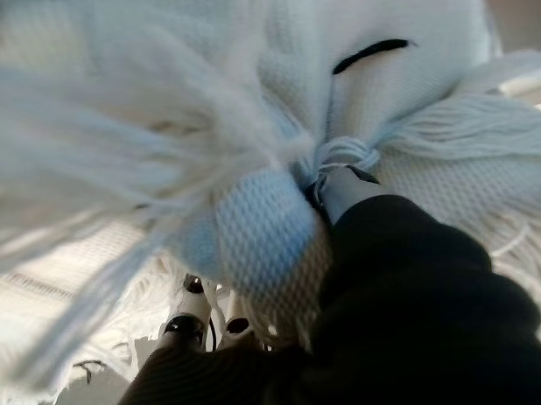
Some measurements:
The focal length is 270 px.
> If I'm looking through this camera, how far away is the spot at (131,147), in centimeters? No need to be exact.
about 9 centimeters
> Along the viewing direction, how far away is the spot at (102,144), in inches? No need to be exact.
about 4 inches
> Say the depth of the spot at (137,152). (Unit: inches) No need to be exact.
about 4 inches
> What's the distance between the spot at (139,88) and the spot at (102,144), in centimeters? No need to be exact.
about 2 centimeters
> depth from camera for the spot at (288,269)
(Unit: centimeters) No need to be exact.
about 8 centimeters
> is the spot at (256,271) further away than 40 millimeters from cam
yes
